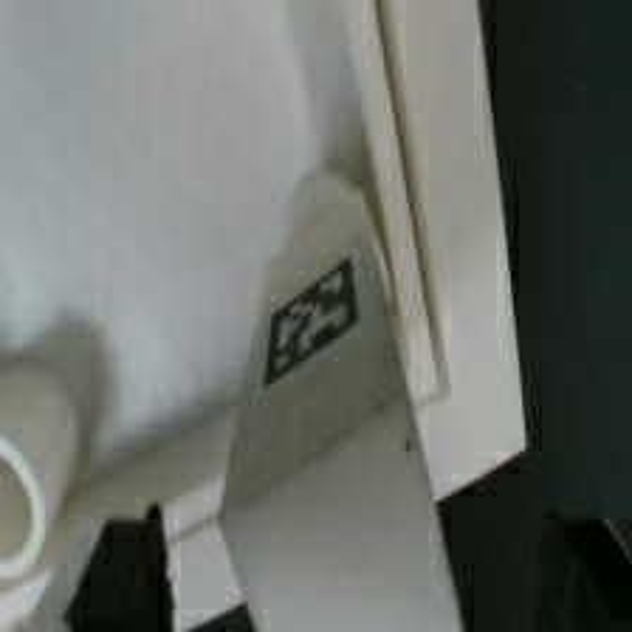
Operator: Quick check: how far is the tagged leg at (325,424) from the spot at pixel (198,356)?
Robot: 0.099 m
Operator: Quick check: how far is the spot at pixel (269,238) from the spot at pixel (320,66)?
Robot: 0.035 m
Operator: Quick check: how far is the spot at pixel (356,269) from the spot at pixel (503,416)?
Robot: 0.064 m
